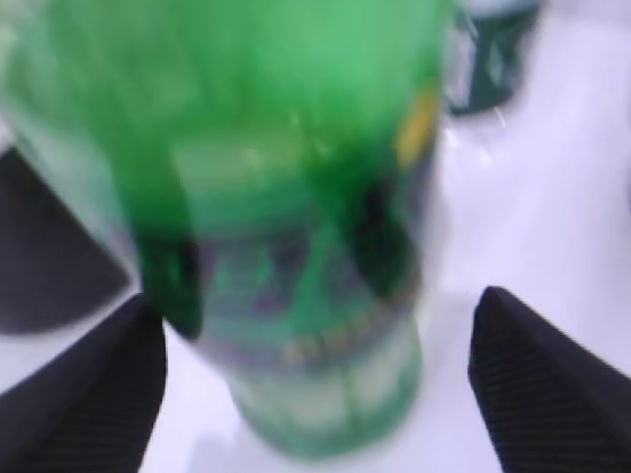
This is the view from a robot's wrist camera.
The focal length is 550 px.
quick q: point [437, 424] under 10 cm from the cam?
nope
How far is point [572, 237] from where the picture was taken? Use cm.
The depth is 23.0 cm.
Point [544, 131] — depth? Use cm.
Maybe 26.1 cm.
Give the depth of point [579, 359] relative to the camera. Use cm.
About 8.7 cm.
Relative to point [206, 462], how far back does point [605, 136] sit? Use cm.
About 6.6 cm.
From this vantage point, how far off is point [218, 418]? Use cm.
Roughly 19.9 cm.
